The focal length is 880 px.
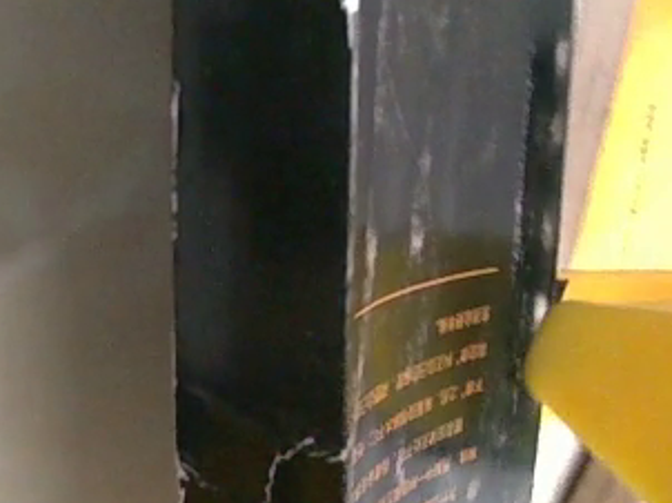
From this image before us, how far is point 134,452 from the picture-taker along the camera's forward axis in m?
0.15

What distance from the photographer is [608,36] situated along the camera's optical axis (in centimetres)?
26.4

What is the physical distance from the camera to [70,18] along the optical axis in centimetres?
11.8

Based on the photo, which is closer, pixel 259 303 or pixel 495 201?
pixel 259 303

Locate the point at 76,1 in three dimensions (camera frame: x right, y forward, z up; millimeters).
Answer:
(-36, 118, 35)

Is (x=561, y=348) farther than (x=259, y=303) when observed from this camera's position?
Yes

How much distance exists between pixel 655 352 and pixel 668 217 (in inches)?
9.28

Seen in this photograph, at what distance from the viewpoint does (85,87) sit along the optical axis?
0.12 metres

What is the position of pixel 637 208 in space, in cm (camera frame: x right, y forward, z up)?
(10.2, 30.9, 1.5)

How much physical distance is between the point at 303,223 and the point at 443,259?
99 mm

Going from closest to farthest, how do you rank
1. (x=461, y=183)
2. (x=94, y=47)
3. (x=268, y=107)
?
(x=268, y=107), (x=94, y=47), (x=461, y=183)

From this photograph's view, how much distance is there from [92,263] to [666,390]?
85 mm

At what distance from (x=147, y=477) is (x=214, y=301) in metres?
0.10

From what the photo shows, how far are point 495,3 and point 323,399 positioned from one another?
11.1cm

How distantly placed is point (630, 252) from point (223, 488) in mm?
272

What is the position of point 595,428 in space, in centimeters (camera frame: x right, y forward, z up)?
(3.7, 13.0, -2.6)

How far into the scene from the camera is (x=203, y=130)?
0.210 feet

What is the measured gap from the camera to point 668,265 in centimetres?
36.5

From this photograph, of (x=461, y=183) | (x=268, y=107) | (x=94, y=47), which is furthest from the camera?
(x=461, y=183)

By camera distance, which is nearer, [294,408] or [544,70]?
[294,408]

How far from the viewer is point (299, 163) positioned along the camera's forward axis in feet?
0.21

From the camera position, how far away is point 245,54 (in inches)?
2.48

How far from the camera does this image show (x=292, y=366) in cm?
6.5
